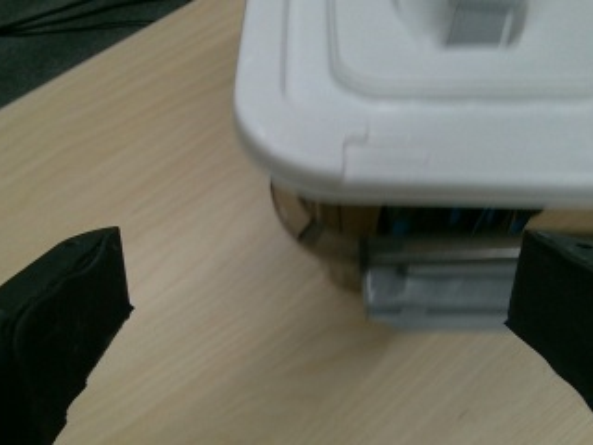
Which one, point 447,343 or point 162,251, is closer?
point 447,343

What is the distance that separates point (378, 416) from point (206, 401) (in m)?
0.107

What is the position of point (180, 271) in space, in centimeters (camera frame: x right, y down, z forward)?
(-8.4, 3.5, 28.7)

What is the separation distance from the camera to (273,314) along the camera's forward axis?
0.270 metres

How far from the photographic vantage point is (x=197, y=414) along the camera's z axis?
9.82 inches

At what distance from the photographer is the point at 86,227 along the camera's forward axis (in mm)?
307

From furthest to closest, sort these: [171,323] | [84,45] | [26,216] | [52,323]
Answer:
[84,45] → [26,216] → [171,323] → [52,323]

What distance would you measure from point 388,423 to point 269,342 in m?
0.086

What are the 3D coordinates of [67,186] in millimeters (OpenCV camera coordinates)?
(-189, -30, 324)

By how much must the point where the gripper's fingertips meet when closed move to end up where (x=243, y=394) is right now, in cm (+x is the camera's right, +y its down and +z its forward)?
(-3.9, 10.1, 13.9)

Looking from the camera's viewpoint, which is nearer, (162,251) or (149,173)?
(162,251)

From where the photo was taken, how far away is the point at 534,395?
241 mm

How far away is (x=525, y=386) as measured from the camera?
24.3cm

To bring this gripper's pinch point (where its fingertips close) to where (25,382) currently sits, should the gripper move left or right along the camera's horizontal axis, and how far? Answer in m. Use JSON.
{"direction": "left", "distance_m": 0.046}

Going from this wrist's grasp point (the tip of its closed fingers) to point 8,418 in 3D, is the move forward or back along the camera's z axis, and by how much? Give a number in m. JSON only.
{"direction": "back", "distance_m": 0.055}

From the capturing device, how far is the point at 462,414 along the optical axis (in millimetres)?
240

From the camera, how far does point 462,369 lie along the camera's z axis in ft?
0.818

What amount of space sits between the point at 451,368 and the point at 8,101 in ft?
4.868

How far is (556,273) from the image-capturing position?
0.081 meters

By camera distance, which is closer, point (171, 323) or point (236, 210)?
point (171, 323)

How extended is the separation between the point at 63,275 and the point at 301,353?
0.210m

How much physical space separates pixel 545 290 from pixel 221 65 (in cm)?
34.1

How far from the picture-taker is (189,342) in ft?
0.876

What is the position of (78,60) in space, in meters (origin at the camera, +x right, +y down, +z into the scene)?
(-0.709, -0.528, 1.275)

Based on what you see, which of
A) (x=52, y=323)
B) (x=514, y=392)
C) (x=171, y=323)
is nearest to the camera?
(x=52, y=323)

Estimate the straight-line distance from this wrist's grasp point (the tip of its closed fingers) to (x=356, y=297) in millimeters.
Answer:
166

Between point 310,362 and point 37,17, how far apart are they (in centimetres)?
165.7
